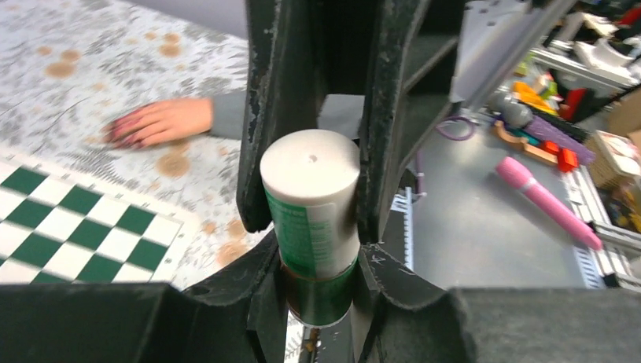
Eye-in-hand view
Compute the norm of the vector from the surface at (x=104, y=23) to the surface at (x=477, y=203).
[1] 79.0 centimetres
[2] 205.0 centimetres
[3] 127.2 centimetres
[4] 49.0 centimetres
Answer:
1
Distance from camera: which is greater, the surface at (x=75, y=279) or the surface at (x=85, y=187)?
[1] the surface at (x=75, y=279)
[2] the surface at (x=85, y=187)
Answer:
2
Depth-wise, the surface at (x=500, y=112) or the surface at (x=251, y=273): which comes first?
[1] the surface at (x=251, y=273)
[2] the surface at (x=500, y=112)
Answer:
1
